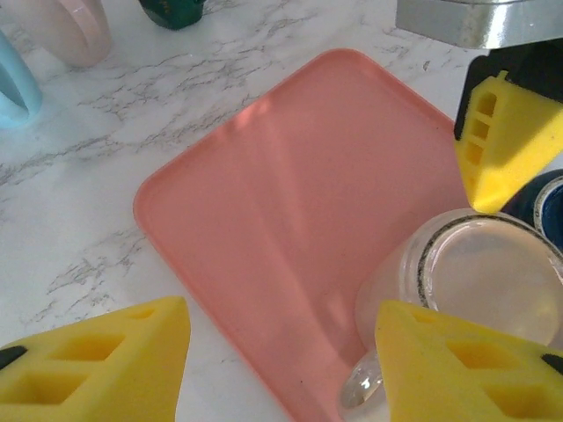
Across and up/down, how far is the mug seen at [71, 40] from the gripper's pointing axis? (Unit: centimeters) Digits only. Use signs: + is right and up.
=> -20.5, 5.3
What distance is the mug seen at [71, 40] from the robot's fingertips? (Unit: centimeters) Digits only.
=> 35.9
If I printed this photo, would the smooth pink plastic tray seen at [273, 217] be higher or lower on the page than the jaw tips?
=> higher
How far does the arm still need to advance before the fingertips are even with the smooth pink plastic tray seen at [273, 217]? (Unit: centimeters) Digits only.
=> 18.1
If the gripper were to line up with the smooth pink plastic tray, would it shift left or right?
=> left
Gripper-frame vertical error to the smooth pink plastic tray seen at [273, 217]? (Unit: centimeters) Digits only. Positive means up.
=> -7.6
